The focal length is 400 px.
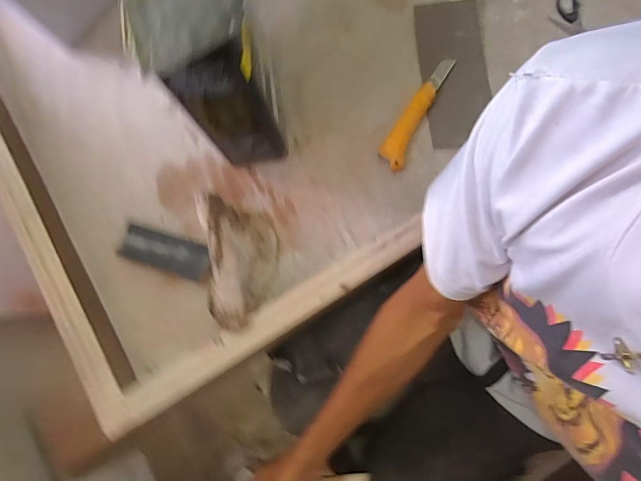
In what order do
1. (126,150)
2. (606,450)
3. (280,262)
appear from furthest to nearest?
(126,150) > (280,262) > (606,450)

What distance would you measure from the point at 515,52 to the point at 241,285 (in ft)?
1.648

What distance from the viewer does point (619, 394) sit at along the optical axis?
8.69 inches

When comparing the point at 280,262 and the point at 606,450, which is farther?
the point at 280,262

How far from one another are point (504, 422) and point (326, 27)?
627mm

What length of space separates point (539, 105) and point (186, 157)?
1.571 ft

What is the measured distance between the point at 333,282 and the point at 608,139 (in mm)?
331

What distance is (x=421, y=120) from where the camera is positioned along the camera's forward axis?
0.544m

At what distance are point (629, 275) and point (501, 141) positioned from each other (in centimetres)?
10.5

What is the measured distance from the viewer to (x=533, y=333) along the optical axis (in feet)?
0.972

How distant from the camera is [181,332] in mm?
528

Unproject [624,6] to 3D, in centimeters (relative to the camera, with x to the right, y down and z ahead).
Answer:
(46.5, -35.8, 56.9)

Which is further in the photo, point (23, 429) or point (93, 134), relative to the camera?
point (23, 429)

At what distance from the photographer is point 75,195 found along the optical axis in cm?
58.9

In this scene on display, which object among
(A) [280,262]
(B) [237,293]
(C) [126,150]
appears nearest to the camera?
(B) [237,293]

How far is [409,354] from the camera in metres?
0.438

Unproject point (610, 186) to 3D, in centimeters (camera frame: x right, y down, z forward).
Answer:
(14.7, -2.7, 18.9)

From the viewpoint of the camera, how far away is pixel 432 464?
0.555 metres

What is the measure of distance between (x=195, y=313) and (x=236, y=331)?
3.42 inches

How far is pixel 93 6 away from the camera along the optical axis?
66.0cm

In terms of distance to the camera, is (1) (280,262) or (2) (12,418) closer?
(1) (280,262)

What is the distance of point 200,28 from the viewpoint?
0.327 m

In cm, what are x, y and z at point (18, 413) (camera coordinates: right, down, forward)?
(-63.4, 36.4, 89.6)
